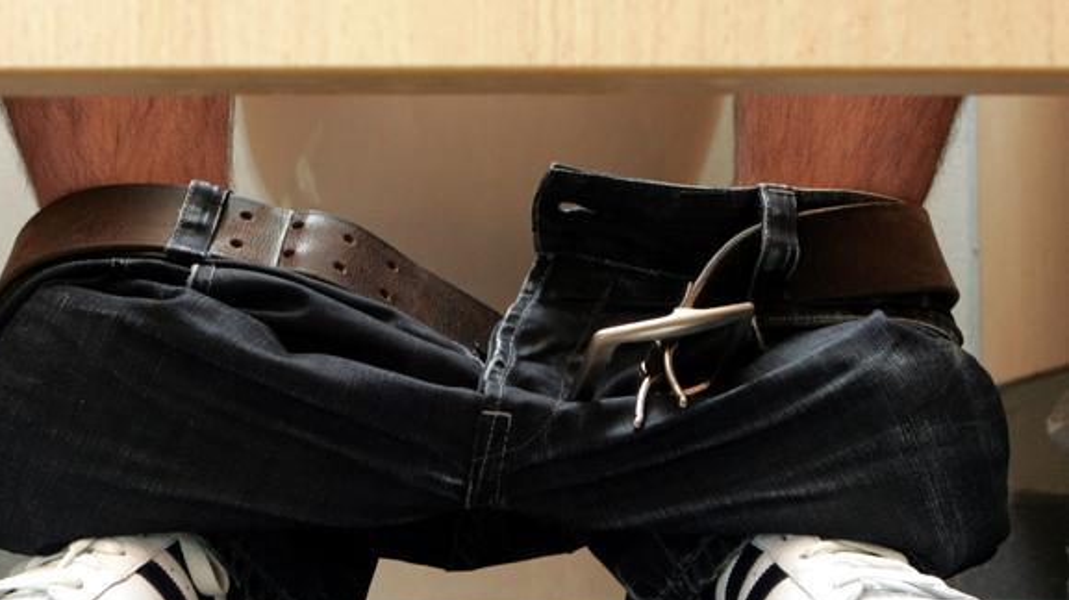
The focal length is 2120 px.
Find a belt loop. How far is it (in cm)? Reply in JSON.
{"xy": [775, 243], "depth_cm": 112.7}
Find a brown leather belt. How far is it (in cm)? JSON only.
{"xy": [380, 271], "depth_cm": 119.8}
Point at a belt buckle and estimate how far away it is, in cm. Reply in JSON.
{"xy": [660, 347], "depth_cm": 111.5}
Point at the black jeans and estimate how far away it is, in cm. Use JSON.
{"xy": [464, 423], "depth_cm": 114.6}
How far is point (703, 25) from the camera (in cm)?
75.2
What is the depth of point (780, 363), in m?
1.15
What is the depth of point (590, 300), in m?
1.19
